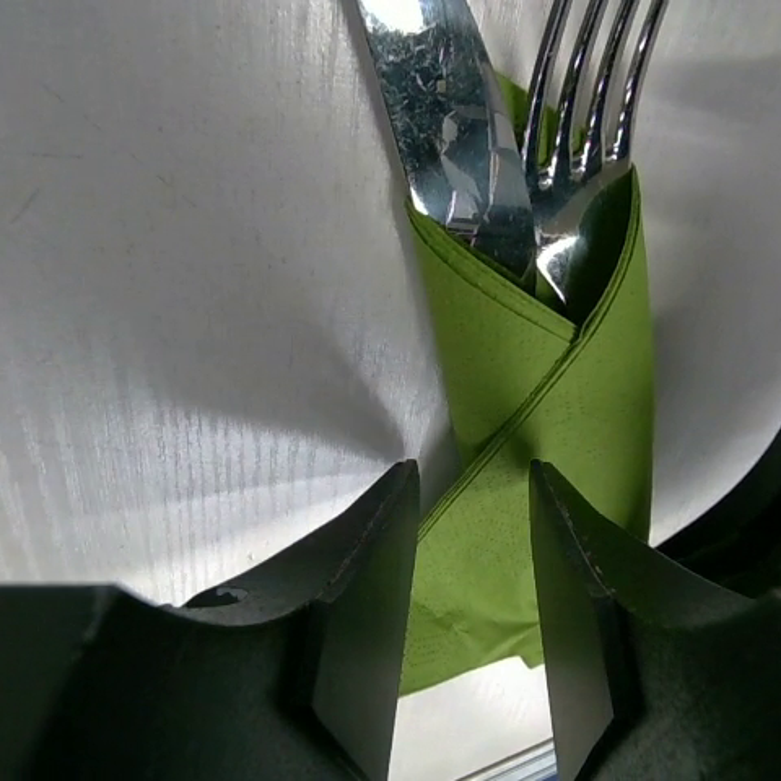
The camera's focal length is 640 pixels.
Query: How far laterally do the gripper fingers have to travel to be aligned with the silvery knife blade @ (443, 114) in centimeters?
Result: Left 0.4 centimeters.
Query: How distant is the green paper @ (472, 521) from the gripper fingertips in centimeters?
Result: 2.2 centimeters.
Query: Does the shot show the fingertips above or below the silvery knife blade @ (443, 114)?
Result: Below.
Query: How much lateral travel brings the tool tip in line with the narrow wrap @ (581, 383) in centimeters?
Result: Right 2.5 centimeters.
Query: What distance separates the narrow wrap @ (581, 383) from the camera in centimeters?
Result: 14.6 centimeters.
